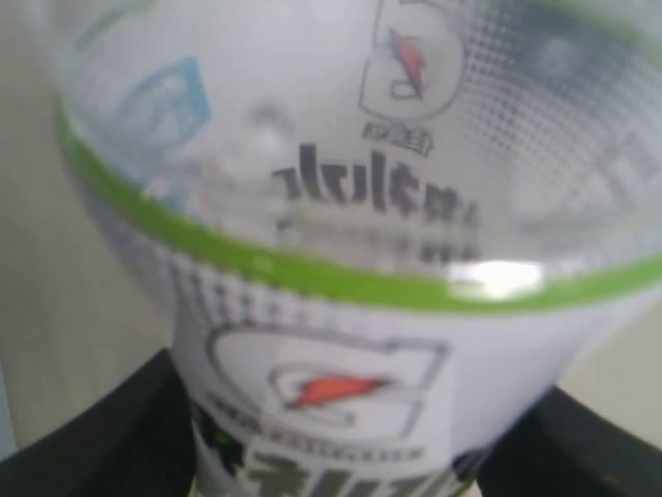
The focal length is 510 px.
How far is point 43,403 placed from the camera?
153mm

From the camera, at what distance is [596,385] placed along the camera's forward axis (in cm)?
23.5

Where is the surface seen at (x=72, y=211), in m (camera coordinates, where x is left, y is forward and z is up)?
(0.100, 0.200, 0.007)

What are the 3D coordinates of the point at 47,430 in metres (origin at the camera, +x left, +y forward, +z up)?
(0.082, 0.149, -0.058)

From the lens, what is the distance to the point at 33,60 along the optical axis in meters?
0.246

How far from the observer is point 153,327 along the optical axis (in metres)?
0.181

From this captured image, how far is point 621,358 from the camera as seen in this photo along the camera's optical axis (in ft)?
0.831

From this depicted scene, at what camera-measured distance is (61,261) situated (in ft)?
0.607

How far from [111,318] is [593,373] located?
0.211 metres

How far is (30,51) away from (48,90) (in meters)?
0.028

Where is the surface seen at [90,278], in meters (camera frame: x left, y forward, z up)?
(0.086, 0.185, -0.017)

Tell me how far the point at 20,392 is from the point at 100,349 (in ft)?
0.082

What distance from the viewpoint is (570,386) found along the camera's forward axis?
229 mm

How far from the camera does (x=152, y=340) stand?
17.8cm

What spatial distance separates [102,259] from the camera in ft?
0.629
